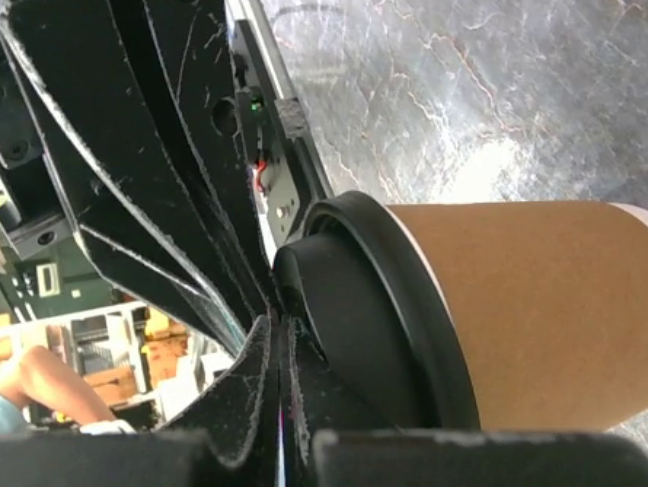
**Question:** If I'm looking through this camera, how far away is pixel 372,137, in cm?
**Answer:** 32.6 cm

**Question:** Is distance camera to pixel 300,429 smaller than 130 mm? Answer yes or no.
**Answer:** Yes

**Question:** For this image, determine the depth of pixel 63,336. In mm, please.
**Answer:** 3490 mm

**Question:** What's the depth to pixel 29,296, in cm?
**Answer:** 415.5 cm

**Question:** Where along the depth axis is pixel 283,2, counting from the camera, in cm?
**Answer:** 42.1 cm

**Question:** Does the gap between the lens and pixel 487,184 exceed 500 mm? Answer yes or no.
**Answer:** No

